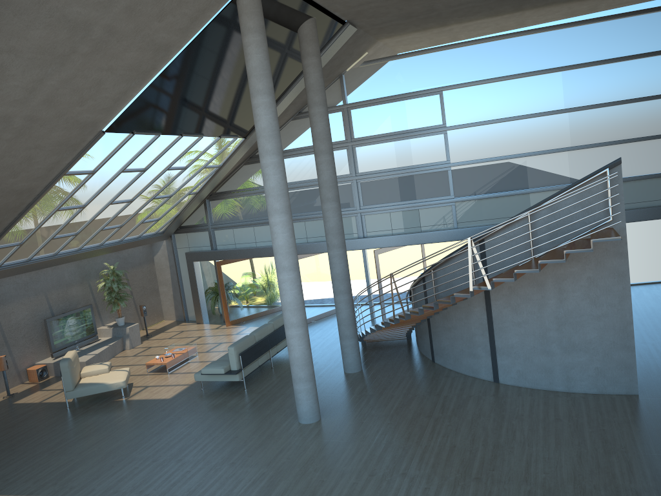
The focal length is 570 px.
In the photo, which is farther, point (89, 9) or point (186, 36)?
point (186, 36)

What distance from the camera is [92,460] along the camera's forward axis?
29.9ft

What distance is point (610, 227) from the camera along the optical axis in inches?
338

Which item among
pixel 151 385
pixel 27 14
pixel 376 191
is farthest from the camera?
pixel 376 191

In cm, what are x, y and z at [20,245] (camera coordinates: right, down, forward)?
(-647, -6, 1196)

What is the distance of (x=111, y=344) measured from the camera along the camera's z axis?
15.3 m

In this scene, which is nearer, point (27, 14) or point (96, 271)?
point (27, 14)

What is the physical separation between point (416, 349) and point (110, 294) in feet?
28.9

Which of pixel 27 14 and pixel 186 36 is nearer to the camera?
pixel 27 14

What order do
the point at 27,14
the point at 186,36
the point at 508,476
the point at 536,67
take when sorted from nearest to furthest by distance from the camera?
the point at 27,14, the point at 508,476, the point at 186,36, the point at 536,67

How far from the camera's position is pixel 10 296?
45.6 ft

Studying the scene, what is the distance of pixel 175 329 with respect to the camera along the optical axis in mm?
17720

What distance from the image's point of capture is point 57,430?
34.8 ft

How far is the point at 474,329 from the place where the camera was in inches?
402

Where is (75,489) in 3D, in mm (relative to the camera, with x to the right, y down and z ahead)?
(-3663, 3468, 8234)

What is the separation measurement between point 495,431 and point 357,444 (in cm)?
200

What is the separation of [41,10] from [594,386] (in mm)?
9277

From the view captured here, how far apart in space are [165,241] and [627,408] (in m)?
14.3

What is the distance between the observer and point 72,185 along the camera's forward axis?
11008 mm

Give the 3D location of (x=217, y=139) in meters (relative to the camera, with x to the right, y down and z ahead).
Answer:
(-2.65, -2.55, 13.40)

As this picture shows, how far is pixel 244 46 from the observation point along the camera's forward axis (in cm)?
877

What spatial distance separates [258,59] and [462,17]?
250 inches

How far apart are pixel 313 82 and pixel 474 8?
169 inches
